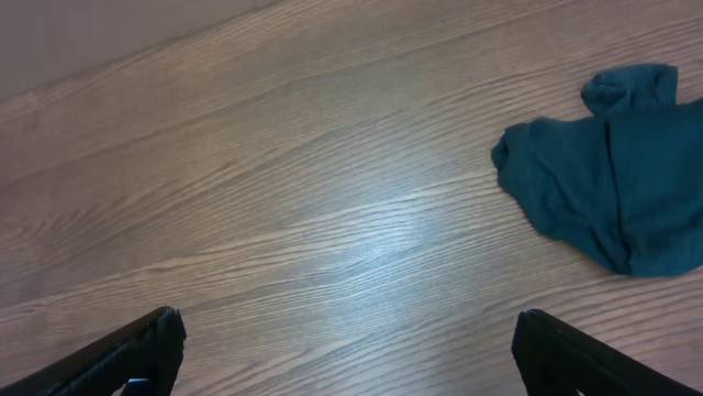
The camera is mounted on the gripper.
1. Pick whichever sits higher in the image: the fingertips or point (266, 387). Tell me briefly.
The fingertips are higher in the image.
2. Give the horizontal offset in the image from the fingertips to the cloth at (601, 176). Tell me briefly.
For the cloth: 29.7 cm right.
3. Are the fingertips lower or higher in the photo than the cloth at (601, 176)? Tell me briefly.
The fingertips are lower in the photo.
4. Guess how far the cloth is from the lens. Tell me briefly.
Its depth is about 41.8 cm.
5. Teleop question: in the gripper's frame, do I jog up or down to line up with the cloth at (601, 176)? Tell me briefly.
Move the gripper down.
